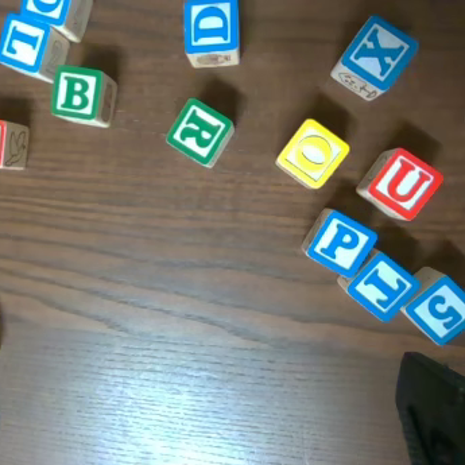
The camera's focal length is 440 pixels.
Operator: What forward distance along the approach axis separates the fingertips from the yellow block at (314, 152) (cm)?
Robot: Approx. 17.2 cm
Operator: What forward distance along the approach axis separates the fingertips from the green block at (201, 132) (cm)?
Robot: Approx. 18.6 cm
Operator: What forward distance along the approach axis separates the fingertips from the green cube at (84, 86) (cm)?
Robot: Approx. 20.6 cm
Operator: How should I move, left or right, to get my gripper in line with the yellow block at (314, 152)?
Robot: Right
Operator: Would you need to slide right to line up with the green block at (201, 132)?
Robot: Yes
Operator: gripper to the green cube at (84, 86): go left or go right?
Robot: Left
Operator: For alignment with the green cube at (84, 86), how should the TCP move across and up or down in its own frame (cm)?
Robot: 5.9 cm to the left, then 4.6 cm up
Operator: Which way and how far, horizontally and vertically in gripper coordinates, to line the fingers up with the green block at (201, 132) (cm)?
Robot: 1.1 cm to the right, then 2.2 cm up
